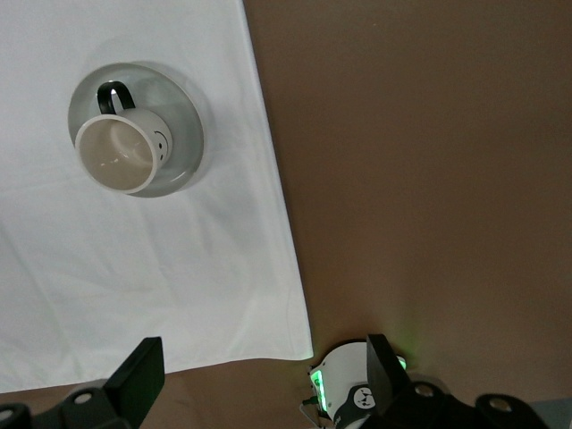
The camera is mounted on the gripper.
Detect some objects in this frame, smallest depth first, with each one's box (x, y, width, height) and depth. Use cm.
1. gray saucer: [68, 63, 136, 135]; 45.5 cm
2. white mug: [75, 81, 97, 113]; 49.6 cm
3. white cloth: [0, 0, 312, 392]; 59.6 cm

